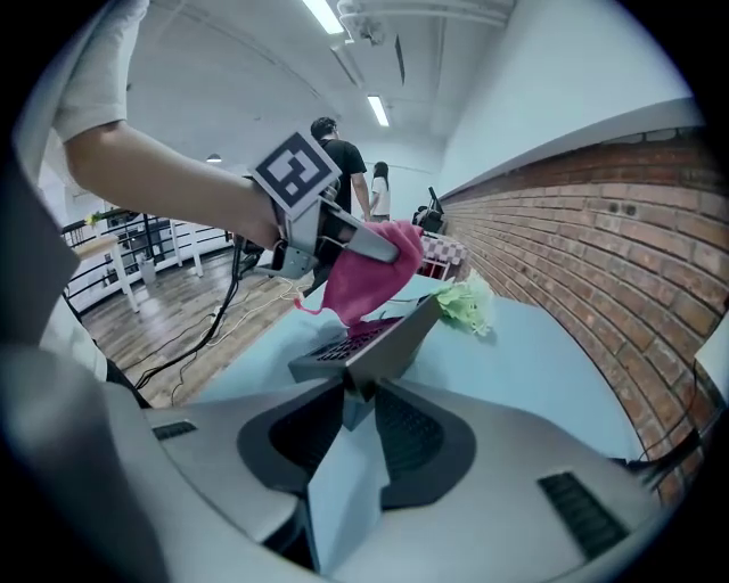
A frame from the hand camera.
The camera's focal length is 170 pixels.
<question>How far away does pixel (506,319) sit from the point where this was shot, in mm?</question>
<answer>Roughly 390 millimetres from the viewpoint.</answer>
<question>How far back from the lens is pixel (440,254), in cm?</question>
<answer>Estimated at 161.3 centimetres.</answer>
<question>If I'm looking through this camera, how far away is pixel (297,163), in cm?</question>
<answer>About 12.3 centimetres.</answer>
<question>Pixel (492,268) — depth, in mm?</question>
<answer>Maybe 1012 millimetres.</answer>
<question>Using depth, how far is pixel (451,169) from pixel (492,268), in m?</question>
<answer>Looks like 2.272 metres.</answer>
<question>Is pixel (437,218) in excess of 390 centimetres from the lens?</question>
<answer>nope</answer>
